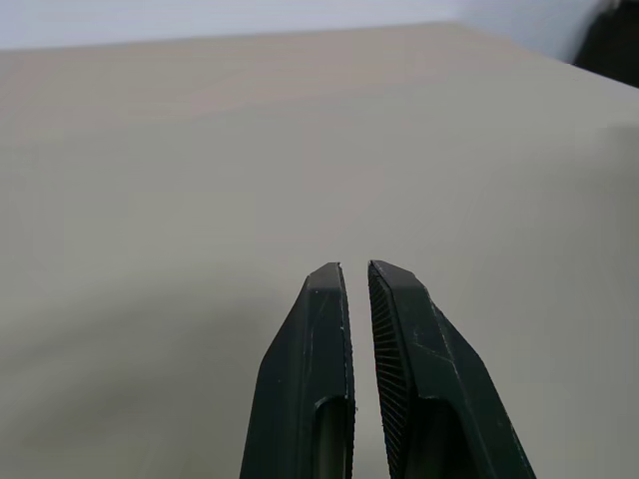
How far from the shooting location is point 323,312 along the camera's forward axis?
71 mm

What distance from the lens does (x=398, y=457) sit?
66mm

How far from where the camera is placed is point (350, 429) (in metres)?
0.062

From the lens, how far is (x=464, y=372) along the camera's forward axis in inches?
2.47

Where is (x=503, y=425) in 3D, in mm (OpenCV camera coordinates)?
(27, 27, 57)

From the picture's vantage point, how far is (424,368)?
62 mm

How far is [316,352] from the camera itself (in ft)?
0.210

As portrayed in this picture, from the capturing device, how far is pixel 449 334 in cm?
6.8

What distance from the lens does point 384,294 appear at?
0.252 feet

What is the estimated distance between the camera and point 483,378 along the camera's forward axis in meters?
0.062
